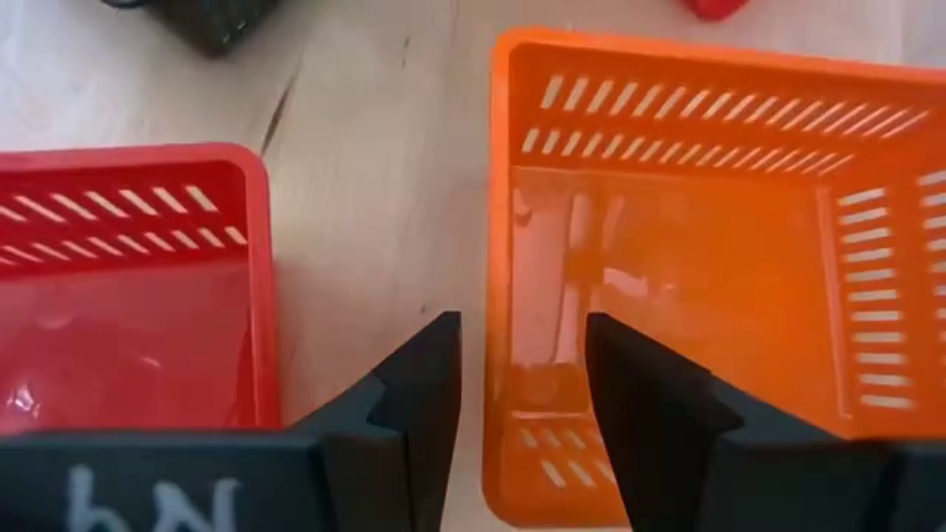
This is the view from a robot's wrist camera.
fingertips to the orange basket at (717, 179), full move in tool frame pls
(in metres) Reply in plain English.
Using the gripper's own axes, the move from the fingertips to the orange basket at (717, 179) is 0.079 m to the right, 0.024 m up and 0.079 m forward.
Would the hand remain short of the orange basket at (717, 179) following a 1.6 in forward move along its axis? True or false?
true
